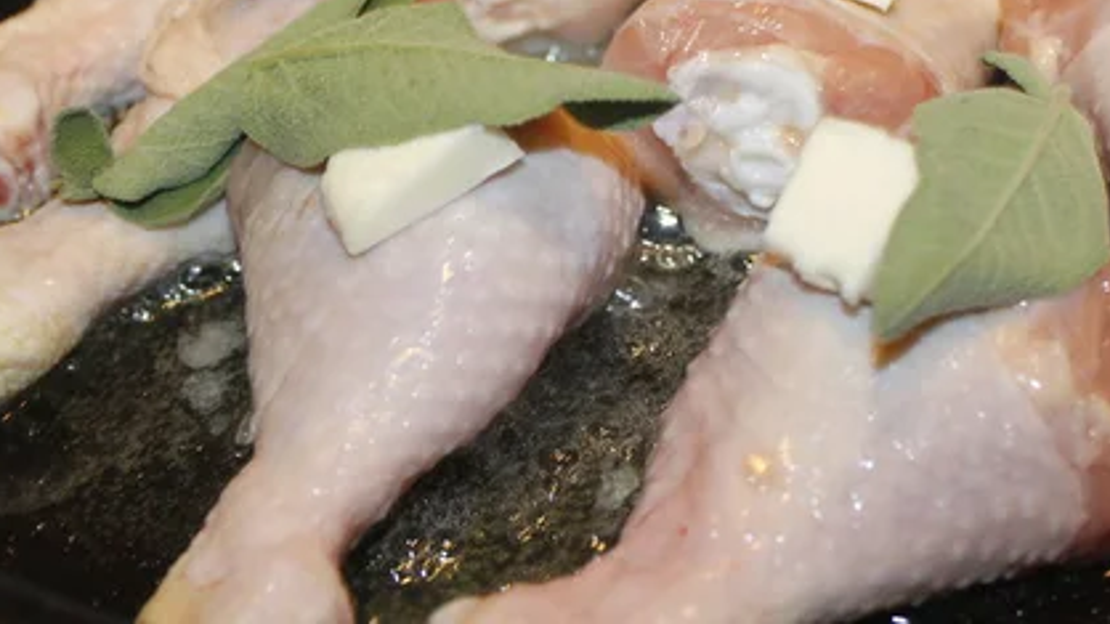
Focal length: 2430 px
The span of the pat of butter located at [407, 181] along its longest direction is 0.031 meters.
The depth of the pat of butter located at [407, 181] is 0.373 meters.
